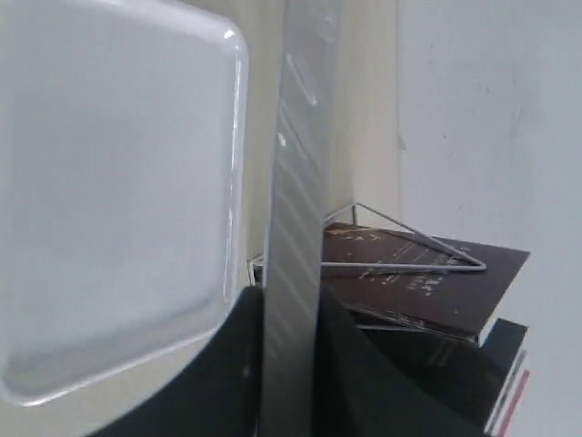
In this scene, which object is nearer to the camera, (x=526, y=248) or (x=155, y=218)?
(x=155, y=218)

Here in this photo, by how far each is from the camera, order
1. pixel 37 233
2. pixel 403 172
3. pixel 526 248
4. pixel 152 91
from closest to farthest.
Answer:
pixel 37 233 < pixel 152 91 < pixel 526 248 < pixel 403 172

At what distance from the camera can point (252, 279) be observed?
440 mm

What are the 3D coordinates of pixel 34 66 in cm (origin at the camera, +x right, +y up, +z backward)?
(-15.1, 7.8, -26.8)

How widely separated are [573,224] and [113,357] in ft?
1.663

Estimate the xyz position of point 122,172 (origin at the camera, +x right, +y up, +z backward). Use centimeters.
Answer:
(-11.8, 1.9, -31.8)

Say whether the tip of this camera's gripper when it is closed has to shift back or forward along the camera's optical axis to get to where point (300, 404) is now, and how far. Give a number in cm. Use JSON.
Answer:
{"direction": "back", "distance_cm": 2.6}

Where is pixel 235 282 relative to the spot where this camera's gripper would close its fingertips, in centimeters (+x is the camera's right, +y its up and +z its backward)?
(-4.9, -4.6, -29.6)

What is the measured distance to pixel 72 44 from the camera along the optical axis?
0.928ft

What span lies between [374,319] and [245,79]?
0.757ft

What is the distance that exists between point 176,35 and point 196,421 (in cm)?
32.7

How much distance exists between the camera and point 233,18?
38.3cm

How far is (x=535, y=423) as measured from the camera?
2.095 feet

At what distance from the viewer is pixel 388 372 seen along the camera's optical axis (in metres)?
0.078

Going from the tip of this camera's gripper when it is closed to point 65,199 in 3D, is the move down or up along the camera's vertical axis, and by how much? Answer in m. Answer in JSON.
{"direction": "up", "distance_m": 0.031}

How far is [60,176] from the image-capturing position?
0.286 meters

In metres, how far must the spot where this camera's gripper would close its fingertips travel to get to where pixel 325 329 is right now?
0.028

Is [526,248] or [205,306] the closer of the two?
[205,306]

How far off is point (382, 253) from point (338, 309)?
342 millimetres

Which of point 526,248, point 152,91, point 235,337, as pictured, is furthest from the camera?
point 526,248

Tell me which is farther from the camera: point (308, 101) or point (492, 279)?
point (492, 279)

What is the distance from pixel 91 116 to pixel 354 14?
34.2 cm

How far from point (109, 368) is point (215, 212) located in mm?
143

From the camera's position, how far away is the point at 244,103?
1.320 feet

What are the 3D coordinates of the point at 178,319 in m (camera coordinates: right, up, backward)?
(-0.092, -0.099, -0.372)

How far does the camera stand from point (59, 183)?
0.286 m

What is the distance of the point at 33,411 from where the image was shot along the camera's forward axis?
0.290 meters
